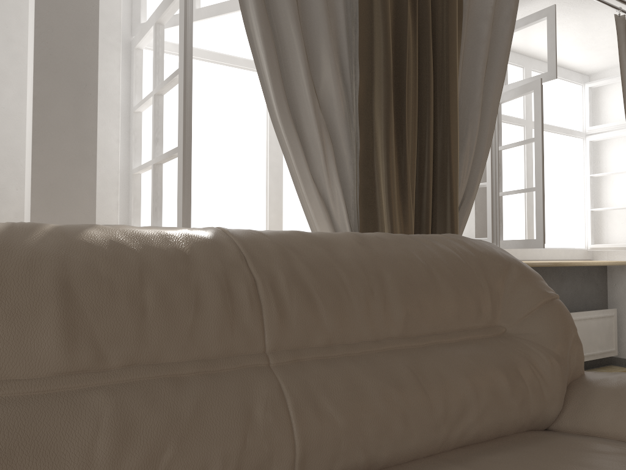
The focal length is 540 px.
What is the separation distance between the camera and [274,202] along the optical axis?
2781 millimetres

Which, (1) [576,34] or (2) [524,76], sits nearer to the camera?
(1) [576,34]

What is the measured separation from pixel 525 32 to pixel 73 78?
114 inches

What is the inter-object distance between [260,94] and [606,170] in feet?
9.71

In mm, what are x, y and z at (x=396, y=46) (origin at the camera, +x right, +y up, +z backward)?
(317, 717, -2061)

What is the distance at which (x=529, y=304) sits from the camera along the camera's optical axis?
4.28 ft

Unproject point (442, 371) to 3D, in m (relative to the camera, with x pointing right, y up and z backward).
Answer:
(0.25, -0.27, -1.06)

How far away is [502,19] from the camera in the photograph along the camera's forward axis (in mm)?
2530

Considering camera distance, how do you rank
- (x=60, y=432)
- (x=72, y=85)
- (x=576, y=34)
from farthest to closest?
(x=576, y=34) → (x=72, y=85) → (x=60, y=432)

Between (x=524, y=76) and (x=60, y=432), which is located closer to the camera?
(x=60, y=432)

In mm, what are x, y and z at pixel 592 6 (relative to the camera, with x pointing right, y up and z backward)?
(1637, 1340, -3181)

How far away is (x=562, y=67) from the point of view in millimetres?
4216

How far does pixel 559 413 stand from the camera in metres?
1.25

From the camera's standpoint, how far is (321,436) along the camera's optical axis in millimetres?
868

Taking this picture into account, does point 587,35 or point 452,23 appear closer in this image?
point 452,23

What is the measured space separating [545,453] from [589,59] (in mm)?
3848

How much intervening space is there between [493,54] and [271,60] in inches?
47.3

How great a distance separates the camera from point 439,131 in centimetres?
217

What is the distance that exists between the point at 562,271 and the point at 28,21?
3.60 m

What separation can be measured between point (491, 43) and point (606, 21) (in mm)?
1393

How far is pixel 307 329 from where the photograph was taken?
98 cm

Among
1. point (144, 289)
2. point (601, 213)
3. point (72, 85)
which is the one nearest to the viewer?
point (144, 289)

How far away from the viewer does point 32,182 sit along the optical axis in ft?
5.76
